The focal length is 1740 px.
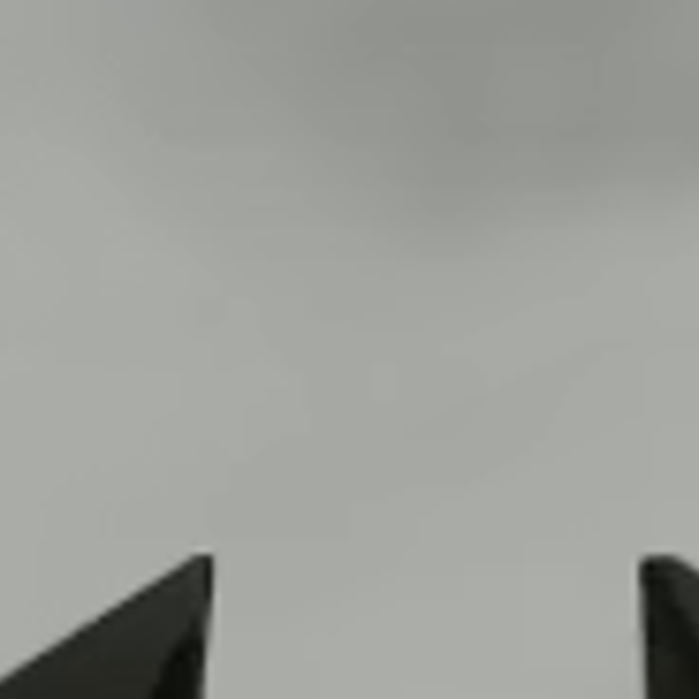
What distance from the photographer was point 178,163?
0.961 ft

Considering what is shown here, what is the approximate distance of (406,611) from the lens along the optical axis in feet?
0.955

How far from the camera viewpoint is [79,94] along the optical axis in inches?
11.80

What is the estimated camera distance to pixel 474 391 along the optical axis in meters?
0.276

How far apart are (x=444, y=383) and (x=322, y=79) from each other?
52 millimetres

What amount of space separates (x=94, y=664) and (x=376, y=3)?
138mm

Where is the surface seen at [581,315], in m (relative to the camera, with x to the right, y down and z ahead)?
(0.035, -0.005, 0.265)

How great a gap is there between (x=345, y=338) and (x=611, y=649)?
0.214 feet

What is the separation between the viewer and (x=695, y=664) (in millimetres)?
173

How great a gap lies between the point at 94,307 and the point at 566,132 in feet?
0.310

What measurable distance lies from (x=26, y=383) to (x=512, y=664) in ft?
0.335

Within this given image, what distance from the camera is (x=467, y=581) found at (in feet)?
0.933

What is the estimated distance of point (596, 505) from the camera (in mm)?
270

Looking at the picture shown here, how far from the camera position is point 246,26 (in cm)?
28.1

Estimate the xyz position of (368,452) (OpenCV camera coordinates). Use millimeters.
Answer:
(3, 17, 288)

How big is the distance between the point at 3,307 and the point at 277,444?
60mm

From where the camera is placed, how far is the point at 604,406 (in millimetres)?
266

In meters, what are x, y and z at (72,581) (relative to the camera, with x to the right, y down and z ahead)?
(-0.051, 0.042, 0.323)
